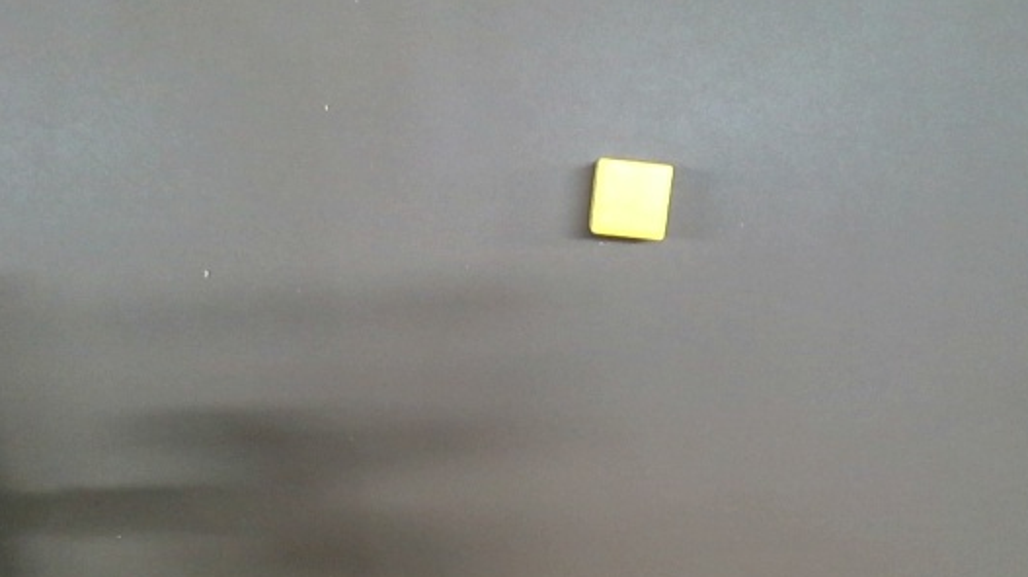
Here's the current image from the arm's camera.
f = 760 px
gripper aperture needed for the yellow block at <634, 201> (cm)? Use a full sentence.
Answer:
The breadth of the yellow block at <634, 201> is about 5.5 cm.
